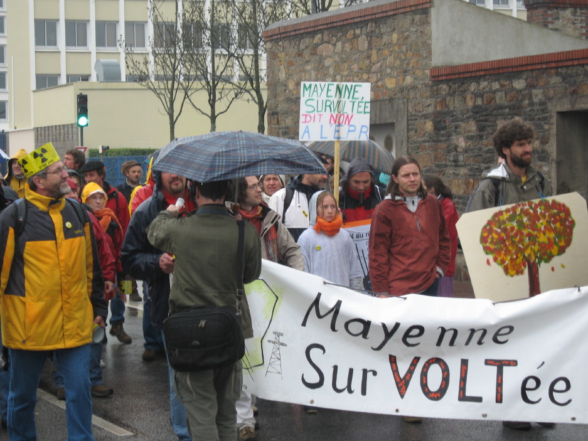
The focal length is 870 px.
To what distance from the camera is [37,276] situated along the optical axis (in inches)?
201

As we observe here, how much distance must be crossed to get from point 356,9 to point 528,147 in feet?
36.0

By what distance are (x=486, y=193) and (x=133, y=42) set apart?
57762mm

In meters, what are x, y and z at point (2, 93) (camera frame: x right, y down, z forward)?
(-22.64, -9.86, 67.61)

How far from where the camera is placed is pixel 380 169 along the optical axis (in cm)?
982

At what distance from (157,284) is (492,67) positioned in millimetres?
9520

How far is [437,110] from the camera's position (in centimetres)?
1491

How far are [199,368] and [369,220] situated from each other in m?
4.07

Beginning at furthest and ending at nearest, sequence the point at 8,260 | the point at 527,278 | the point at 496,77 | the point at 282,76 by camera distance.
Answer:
the point at 282,76 > the point at 496,77 > the point at 527,278 > the point at 8,260

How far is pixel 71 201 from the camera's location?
5.38 meters

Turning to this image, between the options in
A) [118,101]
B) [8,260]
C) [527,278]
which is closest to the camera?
[8,260]

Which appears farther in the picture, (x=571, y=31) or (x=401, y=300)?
(x=571, y=31)

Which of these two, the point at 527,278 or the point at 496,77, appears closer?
the point at 527,278

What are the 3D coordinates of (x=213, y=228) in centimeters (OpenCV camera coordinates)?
(-42, 4, 454)

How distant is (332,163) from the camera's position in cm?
1091

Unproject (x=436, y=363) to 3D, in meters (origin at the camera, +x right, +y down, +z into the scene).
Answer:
(0.92, 0.93, 5.63)

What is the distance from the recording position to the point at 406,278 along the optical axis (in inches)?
251

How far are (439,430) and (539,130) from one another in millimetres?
8152

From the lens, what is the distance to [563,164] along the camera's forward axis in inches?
512

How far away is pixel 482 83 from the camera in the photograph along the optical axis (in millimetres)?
14055

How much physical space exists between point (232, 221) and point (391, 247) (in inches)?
85.1

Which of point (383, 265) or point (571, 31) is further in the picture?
point (571, 31)

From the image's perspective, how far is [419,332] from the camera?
561cm
